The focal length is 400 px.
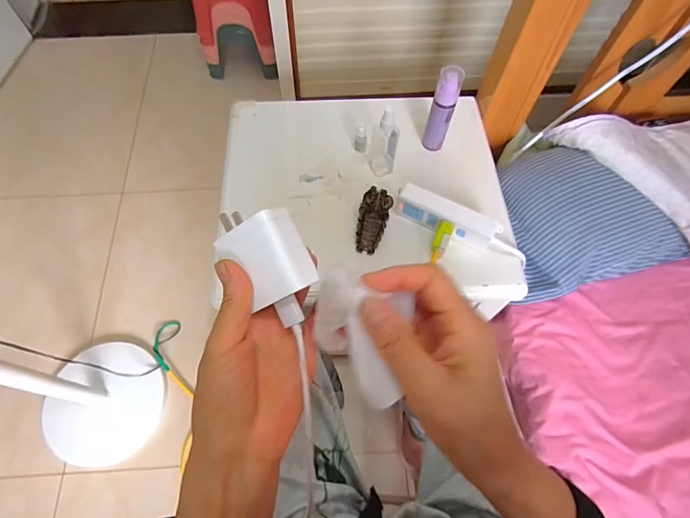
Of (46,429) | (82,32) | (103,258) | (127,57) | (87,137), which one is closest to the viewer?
(46,429)

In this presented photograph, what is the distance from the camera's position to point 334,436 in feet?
1.70

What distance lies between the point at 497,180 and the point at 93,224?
1.09m

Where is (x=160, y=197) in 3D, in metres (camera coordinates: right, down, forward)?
(-0.572, -0.189, 1.237)

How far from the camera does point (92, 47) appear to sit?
1417 mm

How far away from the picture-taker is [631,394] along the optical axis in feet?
2.14

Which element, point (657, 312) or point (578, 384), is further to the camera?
point (657, 312)

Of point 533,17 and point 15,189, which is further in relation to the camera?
point 15,189

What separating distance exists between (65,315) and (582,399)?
116.0cm

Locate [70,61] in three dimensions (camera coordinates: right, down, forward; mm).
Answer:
(-940, -676, 1359)

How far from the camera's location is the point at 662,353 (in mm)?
694

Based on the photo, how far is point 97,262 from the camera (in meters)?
1.11

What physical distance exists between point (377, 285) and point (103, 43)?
1.69 m

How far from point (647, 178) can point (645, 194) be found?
32 mm

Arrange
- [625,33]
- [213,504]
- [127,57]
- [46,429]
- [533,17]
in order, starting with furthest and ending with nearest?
[127,57]
[46,429]
[625,33]
[533,17]
[213,504]

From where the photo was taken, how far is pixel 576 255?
2.264 ft

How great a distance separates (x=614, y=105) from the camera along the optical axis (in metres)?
0.80

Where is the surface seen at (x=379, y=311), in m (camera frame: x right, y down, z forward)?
(0.021, 0.031, 0.242)

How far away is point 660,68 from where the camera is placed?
2.527 feet

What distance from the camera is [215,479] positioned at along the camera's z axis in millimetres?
231

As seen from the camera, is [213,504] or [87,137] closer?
[213,504]

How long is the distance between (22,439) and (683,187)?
1.44 metres

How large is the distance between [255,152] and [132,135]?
2.692 ft
